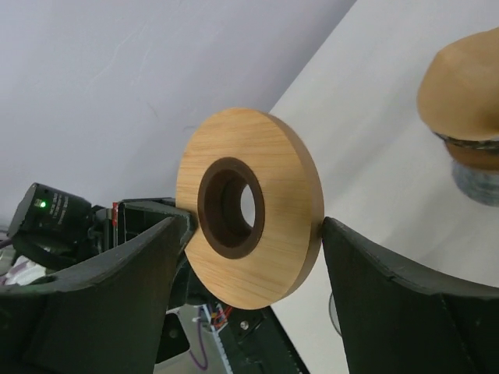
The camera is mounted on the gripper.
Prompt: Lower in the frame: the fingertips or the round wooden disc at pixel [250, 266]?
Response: The round wooden disc at pixel [250, 266].

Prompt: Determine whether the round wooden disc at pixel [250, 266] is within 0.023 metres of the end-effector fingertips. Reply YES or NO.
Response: NO.

